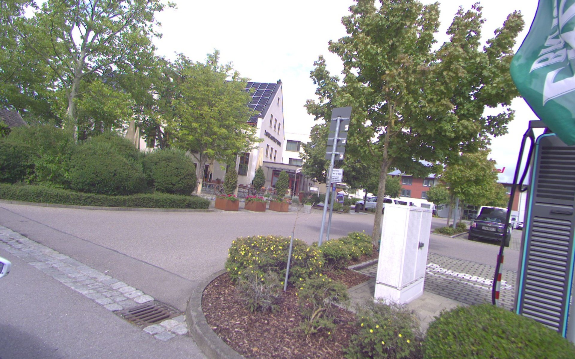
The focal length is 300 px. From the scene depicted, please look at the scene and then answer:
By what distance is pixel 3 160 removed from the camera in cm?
843

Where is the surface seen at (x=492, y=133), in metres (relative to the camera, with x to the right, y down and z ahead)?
(4.70, -1.21, 6.81)

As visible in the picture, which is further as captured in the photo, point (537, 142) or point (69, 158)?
point (69, 158)

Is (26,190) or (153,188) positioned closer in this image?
(26,190)

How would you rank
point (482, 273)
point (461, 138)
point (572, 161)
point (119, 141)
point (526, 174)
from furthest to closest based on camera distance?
point (119, 141) → point (461, 138) → point (482, 273) → point (526, 174) → point (572, 161)

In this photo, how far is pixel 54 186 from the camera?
891cm

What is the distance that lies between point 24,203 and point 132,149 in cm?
342

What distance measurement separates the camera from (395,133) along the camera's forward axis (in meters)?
8.07

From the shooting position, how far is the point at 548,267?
3094 mm

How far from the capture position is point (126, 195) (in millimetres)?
10062

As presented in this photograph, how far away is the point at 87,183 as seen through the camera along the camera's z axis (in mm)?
9005

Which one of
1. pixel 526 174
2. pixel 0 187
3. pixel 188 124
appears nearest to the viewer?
pixel 526 174

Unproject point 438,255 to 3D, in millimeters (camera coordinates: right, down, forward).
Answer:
(4503, 1961, 8868)

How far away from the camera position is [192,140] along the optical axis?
17849 millimetres

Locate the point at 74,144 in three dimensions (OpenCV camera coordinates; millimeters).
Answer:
(-6791, -1315, 9354)

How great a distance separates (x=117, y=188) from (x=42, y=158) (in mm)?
2135

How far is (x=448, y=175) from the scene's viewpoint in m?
16.3

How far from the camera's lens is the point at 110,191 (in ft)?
31.5

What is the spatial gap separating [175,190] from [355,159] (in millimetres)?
6946

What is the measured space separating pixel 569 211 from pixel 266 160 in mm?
33568

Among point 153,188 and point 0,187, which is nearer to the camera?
point 0,187

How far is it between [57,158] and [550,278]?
11.4 metres

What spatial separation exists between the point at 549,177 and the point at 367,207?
30.4 metres
